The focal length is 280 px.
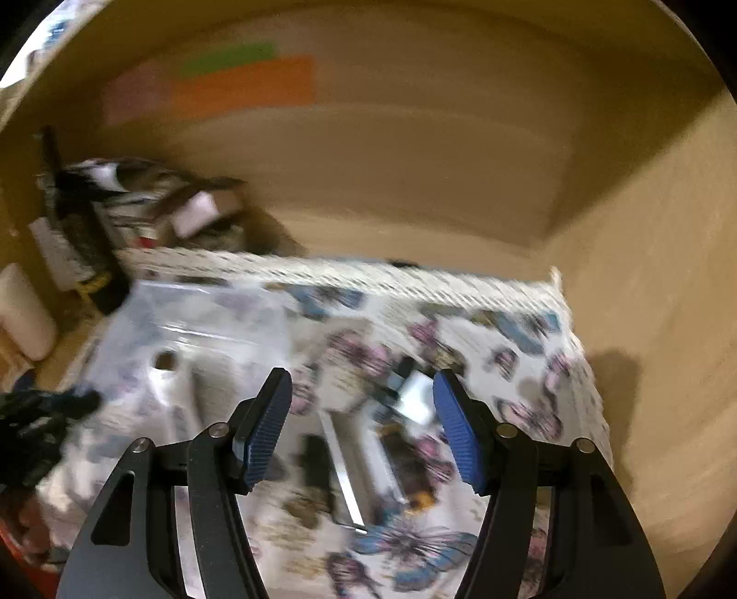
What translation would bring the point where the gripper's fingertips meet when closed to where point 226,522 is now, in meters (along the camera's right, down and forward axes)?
(-0.028, 0.007, -0.087)

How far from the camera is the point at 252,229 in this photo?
376 mm

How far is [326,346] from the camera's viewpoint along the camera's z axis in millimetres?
269

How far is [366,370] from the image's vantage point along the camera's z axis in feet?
0.822

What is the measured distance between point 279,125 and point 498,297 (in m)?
0.330

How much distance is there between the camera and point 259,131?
0.292 meters

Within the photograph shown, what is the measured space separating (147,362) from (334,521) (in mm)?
243

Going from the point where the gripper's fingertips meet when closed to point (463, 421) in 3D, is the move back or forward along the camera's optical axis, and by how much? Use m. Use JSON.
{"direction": "back", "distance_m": 0.050}

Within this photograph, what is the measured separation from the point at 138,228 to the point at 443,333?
0.398 meters

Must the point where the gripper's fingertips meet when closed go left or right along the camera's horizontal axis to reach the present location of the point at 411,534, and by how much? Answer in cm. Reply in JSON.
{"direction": "right", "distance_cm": 3.4}

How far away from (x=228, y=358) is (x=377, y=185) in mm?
261

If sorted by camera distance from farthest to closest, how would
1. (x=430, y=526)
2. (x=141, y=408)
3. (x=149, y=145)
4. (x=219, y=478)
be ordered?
(x=149, y=145)
(x=141, y=408)
(x=430, y=526)
(x=219, y=478)

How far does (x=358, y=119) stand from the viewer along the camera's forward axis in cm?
27.4

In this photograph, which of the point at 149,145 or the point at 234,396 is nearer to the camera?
the point at 234,396

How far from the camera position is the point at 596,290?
0.209 metres

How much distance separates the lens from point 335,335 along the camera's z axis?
279 mm

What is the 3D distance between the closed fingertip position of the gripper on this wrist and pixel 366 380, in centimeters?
11.6

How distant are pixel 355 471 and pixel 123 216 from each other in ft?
1.266

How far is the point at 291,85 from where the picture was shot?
249 mm

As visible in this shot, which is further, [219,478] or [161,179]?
[161,179]

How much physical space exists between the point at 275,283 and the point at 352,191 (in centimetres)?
14.8

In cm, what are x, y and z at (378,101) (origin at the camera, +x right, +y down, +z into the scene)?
(2.2, -23.3, 25.6)

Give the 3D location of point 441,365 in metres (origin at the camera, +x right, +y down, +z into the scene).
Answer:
(0.077, 0.052, 0.254)

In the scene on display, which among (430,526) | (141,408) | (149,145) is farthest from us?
(149,145)

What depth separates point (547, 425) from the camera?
19.8 cm

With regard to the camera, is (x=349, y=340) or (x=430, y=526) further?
(x=349, y=340)

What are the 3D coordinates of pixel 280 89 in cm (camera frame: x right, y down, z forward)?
(-9.2, -25.9, 25.2)
